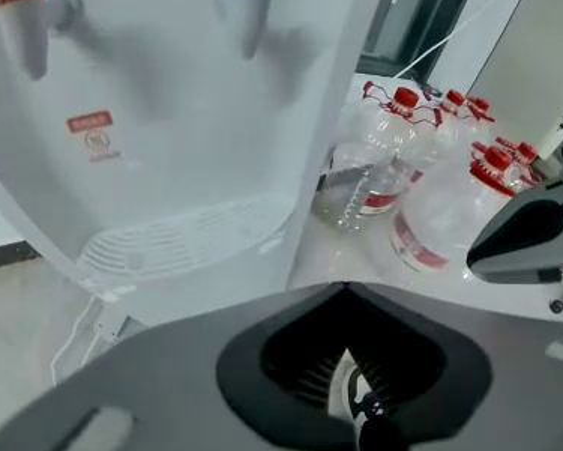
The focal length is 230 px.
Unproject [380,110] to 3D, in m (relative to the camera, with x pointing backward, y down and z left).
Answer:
(-0.466, -0.279, -0.234)

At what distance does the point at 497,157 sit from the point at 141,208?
0.611 meters

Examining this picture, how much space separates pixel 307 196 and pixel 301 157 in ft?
0.192

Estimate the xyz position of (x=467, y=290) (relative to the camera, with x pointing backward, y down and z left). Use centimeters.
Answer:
(-60.5, 25.9, -60.0)

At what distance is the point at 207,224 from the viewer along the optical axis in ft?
0.820

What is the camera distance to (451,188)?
1.277 feet

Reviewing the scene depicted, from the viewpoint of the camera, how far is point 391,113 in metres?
0.454

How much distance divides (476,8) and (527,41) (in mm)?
314

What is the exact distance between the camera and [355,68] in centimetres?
13.9

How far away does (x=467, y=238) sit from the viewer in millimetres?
406

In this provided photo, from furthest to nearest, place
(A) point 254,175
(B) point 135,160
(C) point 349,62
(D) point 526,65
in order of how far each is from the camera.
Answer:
1. (D) point 526,65
2. (A) point 254,175
3. (B) point 135,160
4. (C) point 349,62

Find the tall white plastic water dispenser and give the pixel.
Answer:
(141, 62)

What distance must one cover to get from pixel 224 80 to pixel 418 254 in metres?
0.578

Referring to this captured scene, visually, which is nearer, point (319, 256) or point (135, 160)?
point (135, 160)

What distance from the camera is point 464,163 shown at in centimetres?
37.8

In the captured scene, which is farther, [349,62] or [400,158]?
[400,158]

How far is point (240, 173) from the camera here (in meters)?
0.231

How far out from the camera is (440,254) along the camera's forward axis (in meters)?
0.475
